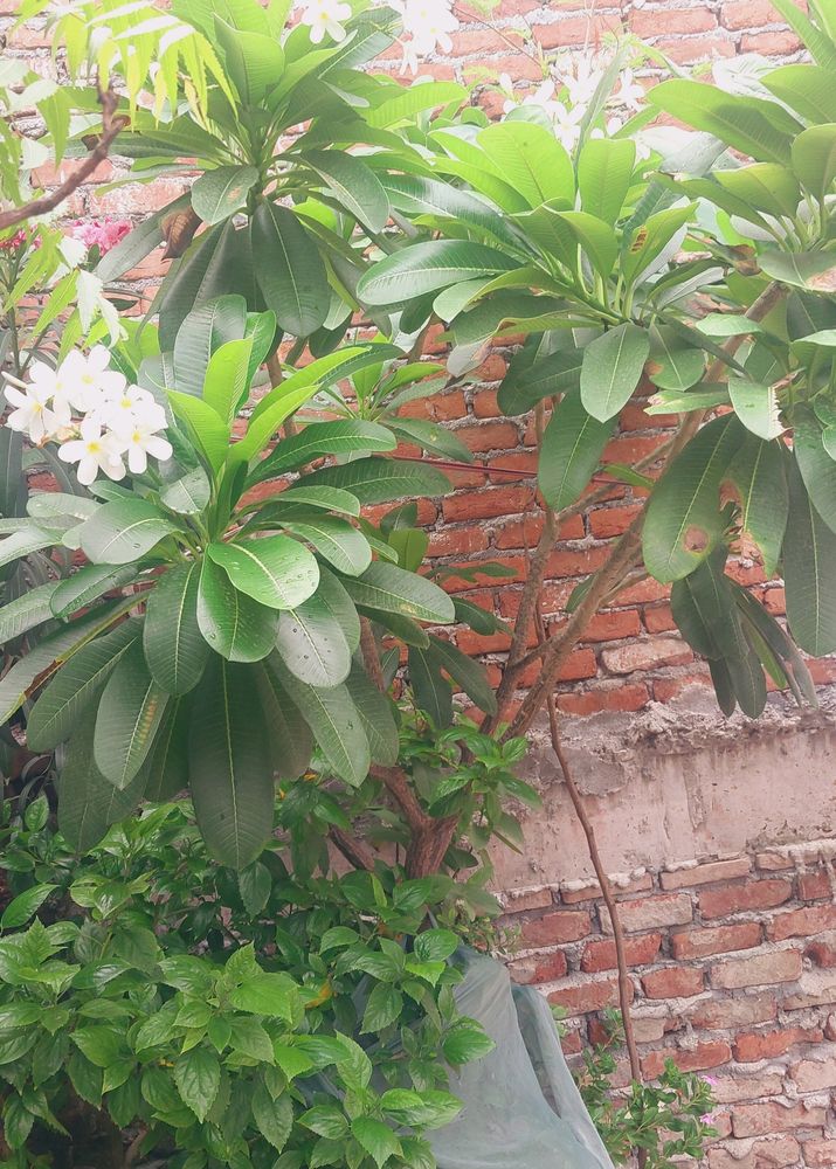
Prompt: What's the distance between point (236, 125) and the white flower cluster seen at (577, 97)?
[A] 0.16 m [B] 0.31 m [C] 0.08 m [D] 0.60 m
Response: D

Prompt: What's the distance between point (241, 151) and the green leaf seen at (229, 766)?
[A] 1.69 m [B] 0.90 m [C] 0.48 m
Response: B

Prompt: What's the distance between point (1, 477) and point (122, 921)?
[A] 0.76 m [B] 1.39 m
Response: A

